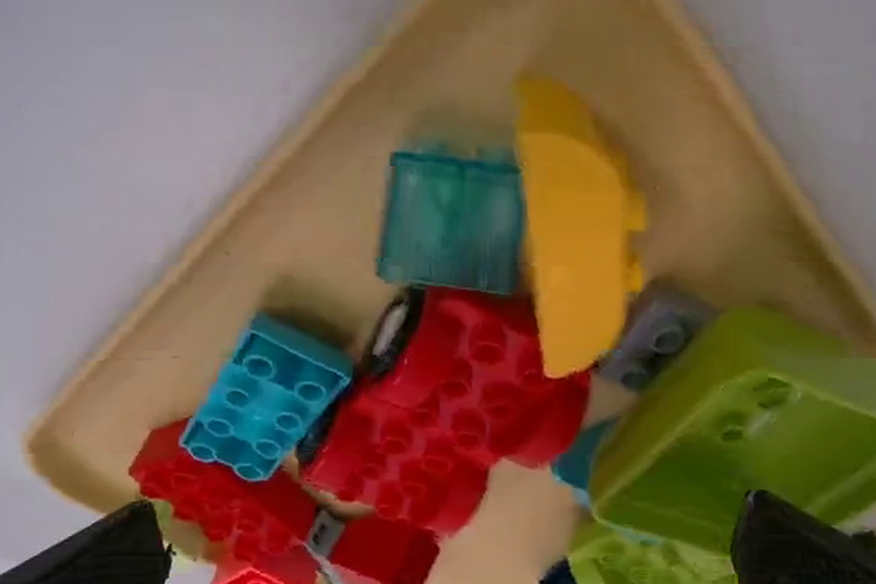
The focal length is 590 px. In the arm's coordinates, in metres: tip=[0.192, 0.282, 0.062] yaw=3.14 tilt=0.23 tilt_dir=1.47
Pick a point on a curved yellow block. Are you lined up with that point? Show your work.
Curved yellow block: pixel (571, 237)
Where the gripper would land: (453, 289)
Offset right in the picture ~ 0.026 m
Offset up in the picture ~ 0.020 m
Picture right, in the arm's axes = (cos(yaw), sin(yaw)) = (cos(3.14), sin(3.14)) = (-1.000, 0.002)
Picture up, in the arm's axes = (-sin(yaw), cos(yaw)) = (-0.002, -1.000)
Move = offset right * picture right + offset up * picture up = 0.026 * (-1.000, 0.002) + 0.020 * (-0.002, -1.000) = (-0.026, -0.020) m
Target = tip + move = (0.192, 0.282) + (-0.026, -0.020) = (0.166, 0.262) m
Distance to move = sqrt((-0.026)**2 + (-0.020)**2) = 0.033 m
Lined up (within 0.02 m)? 0.033 >= 0.02, so no
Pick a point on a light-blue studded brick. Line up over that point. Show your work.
Light-blue studded brick: pixel (265, 396)
Where the gripper would land: (453, 289)
Offset right in the picture ~ -0.057 m
Offset up in the picture ~ -0.045 m
Picture right, in the arm's axes = (cos(yaw), sin(yaw)) = (cos(3.14), sin(3.14)) = (-1.000, 0.002)
Picture up, in the arm's axes = (-sin(yaw), cos(yaw)) = (-0.002, -1.000)
Move = offset right * picture right + offset up * picture up = -0.057 * (-1.000, 0.002) + (-0.045) * (-0.002, -1.000) = (0.057, 0.045) m
Target = tip + move = (0.192, 0.282) + (0.057, 0.045) = (0.249, 0.327) m
Distance to move = sqrt(0.057**2 + 0.045**2) = 0.073 m
Lined up before the move (within 0.02 m)? 0.073 >= 0.02, so no
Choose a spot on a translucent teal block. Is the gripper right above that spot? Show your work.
Translucent teal block: pixel (451, 222)
Where the gripper would land: (453, 289)
Offset right in the picture ~ 0.000 m
Offset up in the picture ~ 0.017 m
Picture right, in the arm's axes = (cos(yaw), sin(yaw)) = (cos(3.14), sin(3.14)) = (-1.000, 0.002)
Picture up, in the arm's axes = (-sin(yaw), cos(yaw)) = (-0.002, -1.000)
Move = offset right * picture right + offset up * picture up = 0.000 * (-1.000, 0.002) + 0.017 * (-0.002, -1.000) = (0.000, -0.017) m
Target = tip + move = (0.192, 0.282) + (0.000, -0.017) = (0.192, 0.265) m
Distance to move = sqrt(0.000**2 + (-0.017)**2) = 0.017 m
Lined up (within 0.02 m)? 0.017 < 0.02, so yes
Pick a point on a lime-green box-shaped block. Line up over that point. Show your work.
Lime-green box-shaped block: pixel (756, 430)
Where the gripper would land: (453, 289)
Offset right in the picture ~ 0.088 m
Offset up in the picture ~ -0.047 m
Picture right, in the arm's axes = (cos(yaw), sin(yaw)) = (cos(3.14), sin(3.14)) = (-1.000, 0.002)
Picture up, in the arm's axes = (-sin(yaw), cos(yaw)) = (-0.002, -1.000)
Move = offset right * picture right + offset up * picture up = 0.088 * (-1.000, 0.002) + (-0.047) * (-0.002, -1.000) = (-0.088, 0.047) m
Target = tip + move = (0.192, 0.282) + (-0.088, 0.047) = (0.104, 0.329) m
Distance to move = sqrt((-0.088)**2 + 0.047**2) = 0.100 m
Lined up before the move (within 0.02 m)? 0.100 >= 0.02, so no
